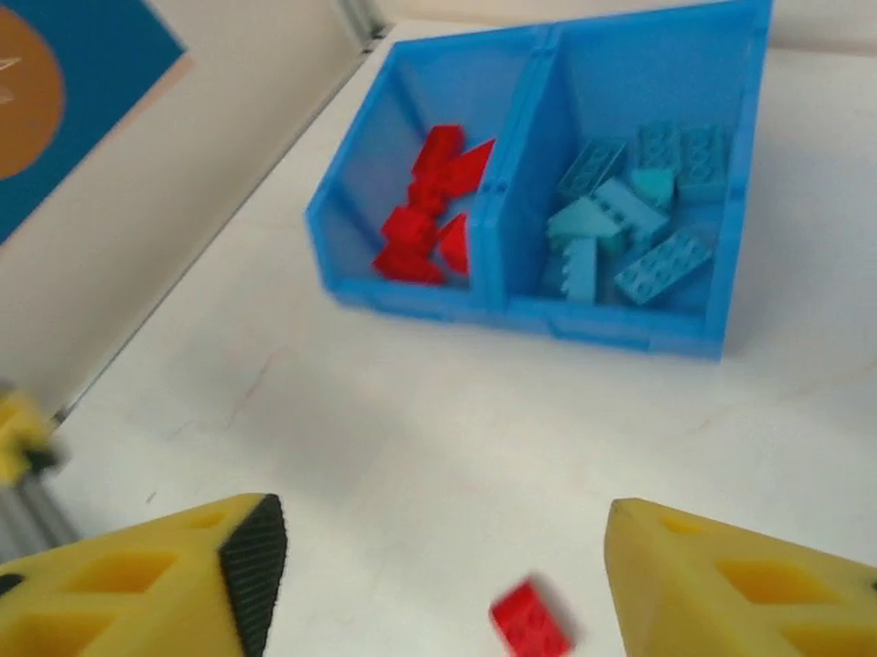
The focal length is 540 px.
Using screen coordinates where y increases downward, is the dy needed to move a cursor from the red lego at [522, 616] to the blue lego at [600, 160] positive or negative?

negative

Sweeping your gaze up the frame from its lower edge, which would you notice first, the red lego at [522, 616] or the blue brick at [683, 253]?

the red lego

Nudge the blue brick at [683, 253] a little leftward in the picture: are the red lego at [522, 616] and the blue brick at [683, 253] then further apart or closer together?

closer together

